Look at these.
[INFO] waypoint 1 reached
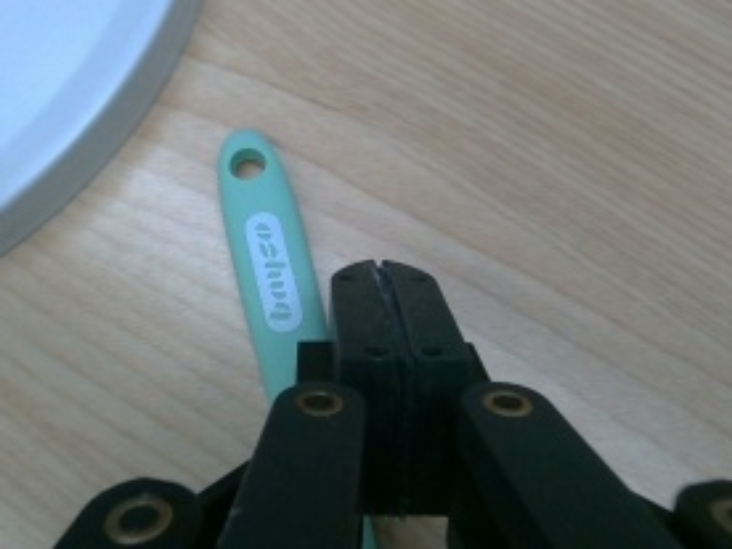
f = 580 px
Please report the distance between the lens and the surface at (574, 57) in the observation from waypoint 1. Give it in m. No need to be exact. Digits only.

0.13

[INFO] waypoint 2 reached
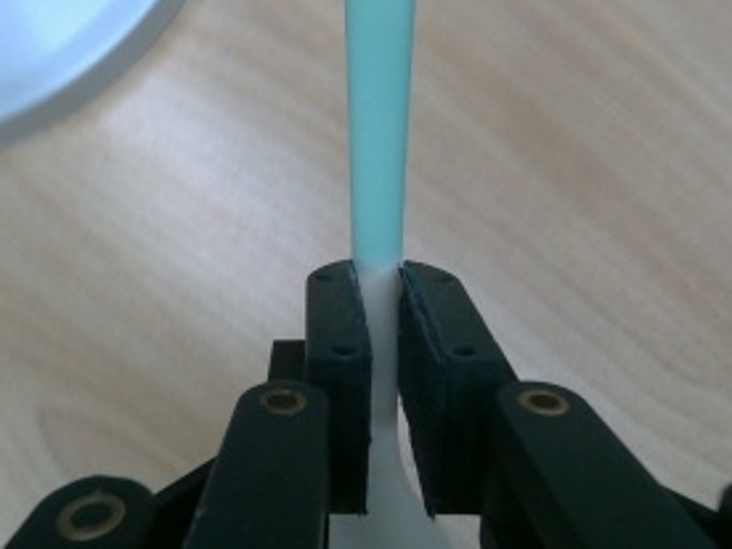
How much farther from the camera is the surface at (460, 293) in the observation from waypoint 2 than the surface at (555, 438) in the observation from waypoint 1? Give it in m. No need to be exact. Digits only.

0.03

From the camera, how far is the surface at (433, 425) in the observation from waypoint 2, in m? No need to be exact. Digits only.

0.08

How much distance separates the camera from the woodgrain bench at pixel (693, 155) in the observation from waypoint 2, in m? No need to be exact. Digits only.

0.19

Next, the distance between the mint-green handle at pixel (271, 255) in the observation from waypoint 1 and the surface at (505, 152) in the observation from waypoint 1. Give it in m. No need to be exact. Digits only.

0.06

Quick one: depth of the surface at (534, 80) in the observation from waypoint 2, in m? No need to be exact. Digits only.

0.19

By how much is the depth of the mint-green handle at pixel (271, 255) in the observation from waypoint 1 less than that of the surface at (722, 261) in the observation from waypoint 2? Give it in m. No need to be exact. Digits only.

0.07

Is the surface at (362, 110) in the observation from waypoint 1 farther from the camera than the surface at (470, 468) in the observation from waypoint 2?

Yes

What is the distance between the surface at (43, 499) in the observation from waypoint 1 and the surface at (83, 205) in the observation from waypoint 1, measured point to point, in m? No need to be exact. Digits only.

0.06

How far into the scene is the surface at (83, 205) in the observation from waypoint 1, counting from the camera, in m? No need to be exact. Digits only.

0.12

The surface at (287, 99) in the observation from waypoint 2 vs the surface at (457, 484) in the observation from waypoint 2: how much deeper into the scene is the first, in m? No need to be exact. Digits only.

0.10

